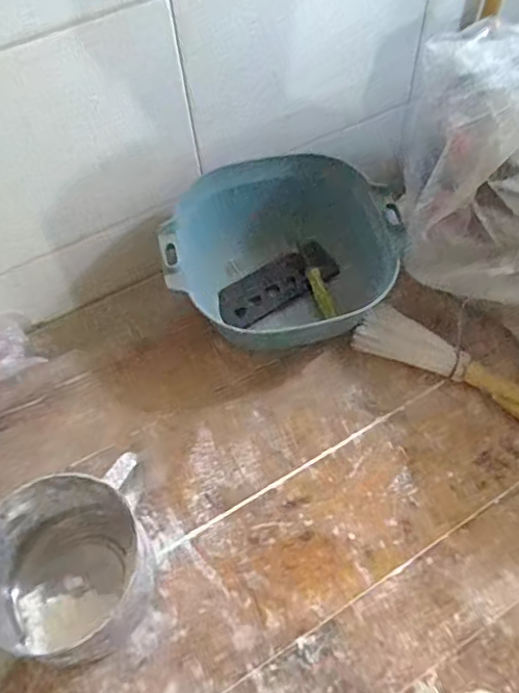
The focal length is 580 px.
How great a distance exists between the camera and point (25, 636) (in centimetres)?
53.0

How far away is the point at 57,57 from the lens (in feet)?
1.799

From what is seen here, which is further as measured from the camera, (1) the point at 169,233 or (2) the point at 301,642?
(1) the point at 169,233

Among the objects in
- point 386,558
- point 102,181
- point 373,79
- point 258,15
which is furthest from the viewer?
point 373,79

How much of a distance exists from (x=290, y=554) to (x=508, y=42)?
544mm

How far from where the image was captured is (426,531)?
57.2cm

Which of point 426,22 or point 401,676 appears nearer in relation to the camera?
point 401,676

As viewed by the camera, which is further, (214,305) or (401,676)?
(214,305)

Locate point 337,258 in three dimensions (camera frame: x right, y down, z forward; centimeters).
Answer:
(10.0, -11.3, 74.3)

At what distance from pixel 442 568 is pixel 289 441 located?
0.193m

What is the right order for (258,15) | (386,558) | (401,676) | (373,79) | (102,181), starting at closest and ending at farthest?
(401,676)
(386,558)
(258,15)
(102,181)
(373,79)

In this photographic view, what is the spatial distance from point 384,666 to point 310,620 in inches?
2.87

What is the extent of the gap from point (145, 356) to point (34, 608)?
0.287 meters

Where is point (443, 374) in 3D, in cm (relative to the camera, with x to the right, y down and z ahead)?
(20.7, 3.1, 65.0)

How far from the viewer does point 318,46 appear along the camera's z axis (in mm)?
688

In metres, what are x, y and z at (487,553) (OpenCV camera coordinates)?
(0.220, 0.199, 0.562)

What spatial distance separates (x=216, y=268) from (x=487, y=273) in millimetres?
315

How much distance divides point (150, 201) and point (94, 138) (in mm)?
117

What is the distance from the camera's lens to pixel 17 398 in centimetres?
67.0

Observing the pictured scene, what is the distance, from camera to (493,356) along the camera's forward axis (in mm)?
677

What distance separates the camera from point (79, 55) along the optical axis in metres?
0.554

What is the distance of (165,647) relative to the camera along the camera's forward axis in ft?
1.730

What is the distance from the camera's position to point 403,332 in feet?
2.167
